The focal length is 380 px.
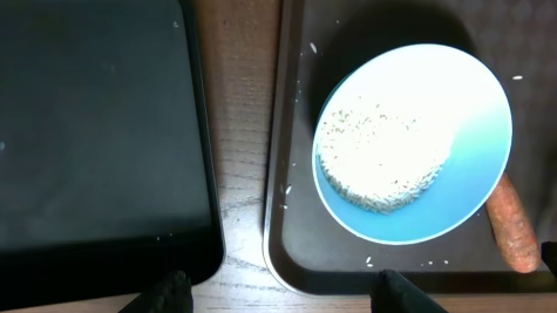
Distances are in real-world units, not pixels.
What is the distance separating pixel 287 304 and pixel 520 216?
186 millimetres

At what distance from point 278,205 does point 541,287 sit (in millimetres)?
239

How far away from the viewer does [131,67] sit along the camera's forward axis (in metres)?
0.231

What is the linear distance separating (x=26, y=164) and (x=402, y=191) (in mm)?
249

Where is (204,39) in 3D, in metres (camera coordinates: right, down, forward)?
(-0.045, -0.072, 0.232)

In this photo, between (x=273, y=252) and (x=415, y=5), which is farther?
(x=273, y=252)

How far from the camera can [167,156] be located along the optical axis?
0.823 feet

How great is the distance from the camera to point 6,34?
21.6cm

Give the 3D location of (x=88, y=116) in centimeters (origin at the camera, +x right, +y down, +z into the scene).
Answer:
(-11.8, -2.5, 23.6)

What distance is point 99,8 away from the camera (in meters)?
0.218

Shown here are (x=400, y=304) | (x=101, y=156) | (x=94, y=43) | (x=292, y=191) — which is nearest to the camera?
(x=400, y=304)

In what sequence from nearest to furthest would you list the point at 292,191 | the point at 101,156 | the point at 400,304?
the point at 400,304, the point at 101,156, the point at 292,191

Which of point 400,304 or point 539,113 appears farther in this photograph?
point 539,113

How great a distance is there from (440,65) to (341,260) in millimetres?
159

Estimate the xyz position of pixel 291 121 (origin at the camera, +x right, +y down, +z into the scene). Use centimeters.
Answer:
(0.9, -2.3, 25.3)

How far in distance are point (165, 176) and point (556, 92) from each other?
28.2cm

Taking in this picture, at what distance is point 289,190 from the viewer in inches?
10.62

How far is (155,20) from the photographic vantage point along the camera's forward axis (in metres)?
0.224

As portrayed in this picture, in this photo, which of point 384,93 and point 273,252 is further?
point 273,252

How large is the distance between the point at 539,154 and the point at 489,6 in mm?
121

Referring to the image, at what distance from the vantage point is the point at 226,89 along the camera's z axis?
24.4cm

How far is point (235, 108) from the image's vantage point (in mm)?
248

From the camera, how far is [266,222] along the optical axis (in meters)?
0.273
